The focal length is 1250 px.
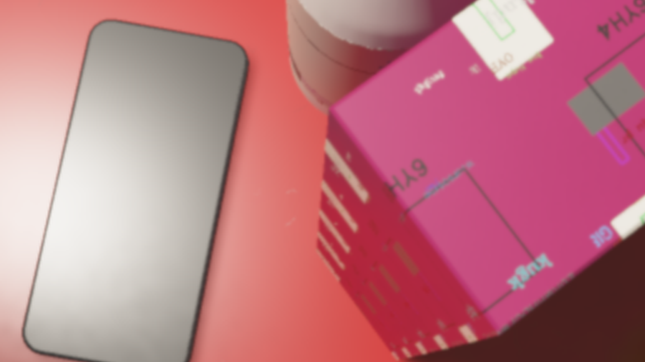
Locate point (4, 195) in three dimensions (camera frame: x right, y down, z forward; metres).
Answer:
(-0.132, 0.006, 0.527)

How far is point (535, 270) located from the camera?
24.5 cm

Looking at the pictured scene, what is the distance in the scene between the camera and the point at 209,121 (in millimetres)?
525

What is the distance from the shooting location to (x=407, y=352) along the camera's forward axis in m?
0.450

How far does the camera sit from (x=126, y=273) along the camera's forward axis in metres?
0.515

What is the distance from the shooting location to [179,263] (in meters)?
0.516

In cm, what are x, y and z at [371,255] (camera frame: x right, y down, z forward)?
(1.4, 2.1, 35.2)

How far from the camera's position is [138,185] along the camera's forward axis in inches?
20.49

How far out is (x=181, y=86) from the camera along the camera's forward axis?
0.527 metres

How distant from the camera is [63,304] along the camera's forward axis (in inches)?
20.17
